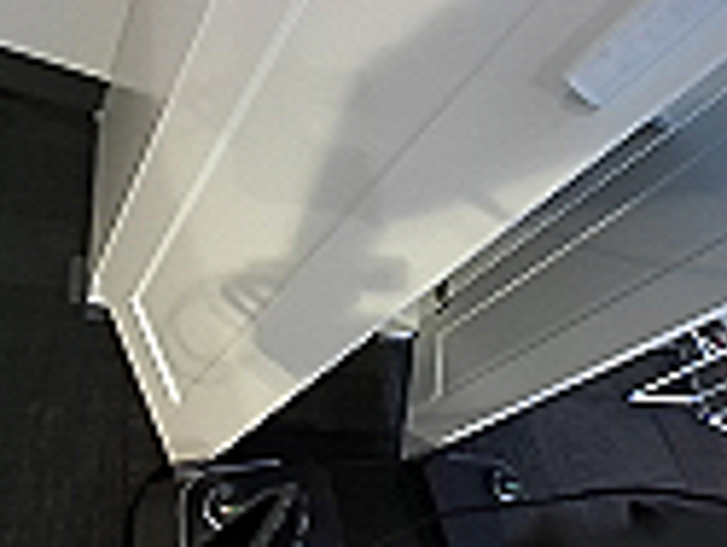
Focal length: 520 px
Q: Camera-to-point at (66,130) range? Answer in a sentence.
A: That's 1.171 m.
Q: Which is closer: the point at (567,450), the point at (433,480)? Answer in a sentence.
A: The point at (433,480) is nearer.
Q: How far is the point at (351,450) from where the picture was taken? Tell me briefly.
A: 1.159 m from the camera.
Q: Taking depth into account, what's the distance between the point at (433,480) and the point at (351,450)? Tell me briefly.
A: Straight line: 0.307 m.
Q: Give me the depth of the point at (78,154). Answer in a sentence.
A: I'd estimate 1.152 m.
